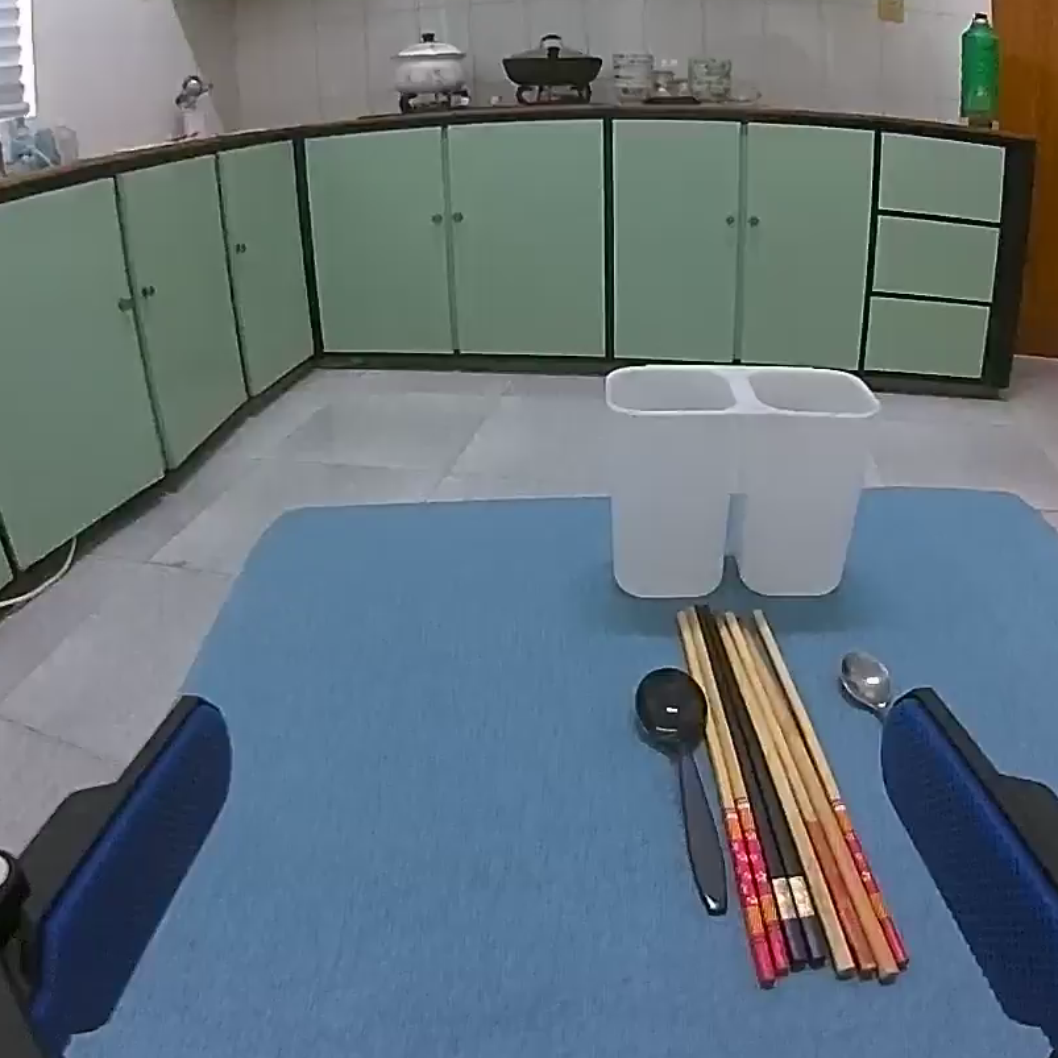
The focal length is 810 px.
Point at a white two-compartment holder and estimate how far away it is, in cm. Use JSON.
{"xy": [742, 480], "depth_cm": 44.1}
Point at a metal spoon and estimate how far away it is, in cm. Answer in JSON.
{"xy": [867, 680], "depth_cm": 37.7}
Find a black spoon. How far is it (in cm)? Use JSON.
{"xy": [676, 756], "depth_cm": 36.0}
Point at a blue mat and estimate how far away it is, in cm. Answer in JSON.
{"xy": [399, 954], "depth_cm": 26.5}
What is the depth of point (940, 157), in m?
1.865
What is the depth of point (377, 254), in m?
2.326
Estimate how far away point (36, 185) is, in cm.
124.1
